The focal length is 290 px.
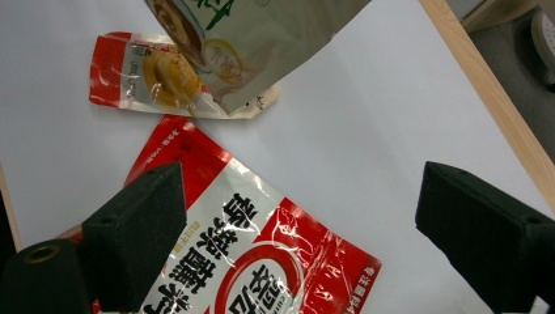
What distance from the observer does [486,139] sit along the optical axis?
34.8 cm

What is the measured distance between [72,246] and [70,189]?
0.193m

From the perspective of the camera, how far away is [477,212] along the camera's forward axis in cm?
7.3

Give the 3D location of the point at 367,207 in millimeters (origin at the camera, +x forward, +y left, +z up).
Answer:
(275, -87, -49)

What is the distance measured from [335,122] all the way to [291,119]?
0.049m

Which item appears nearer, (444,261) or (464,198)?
(464,198)

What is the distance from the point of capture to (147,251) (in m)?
0.071

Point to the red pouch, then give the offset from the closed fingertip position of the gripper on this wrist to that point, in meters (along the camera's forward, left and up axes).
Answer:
(250, 275), offset (0.109, 0.029, -0.086)

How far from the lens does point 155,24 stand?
0.279 metres

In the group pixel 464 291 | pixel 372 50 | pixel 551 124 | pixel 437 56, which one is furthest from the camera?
pixel 551 124

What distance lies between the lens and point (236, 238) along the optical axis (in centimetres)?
23.0

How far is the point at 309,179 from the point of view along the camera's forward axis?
0.268 m

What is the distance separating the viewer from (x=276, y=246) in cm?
23.7

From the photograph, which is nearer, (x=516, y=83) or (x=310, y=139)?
(x=310, y=139)

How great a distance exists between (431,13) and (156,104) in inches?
16.57

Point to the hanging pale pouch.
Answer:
(241, 32)

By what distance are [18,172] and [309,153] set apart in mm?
233

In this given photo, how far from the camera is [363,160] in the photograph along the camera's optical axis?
0.291 m

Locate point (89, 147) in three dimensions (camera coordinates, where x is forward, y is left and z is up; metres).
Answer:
(0.227, 0.151, 0.008)
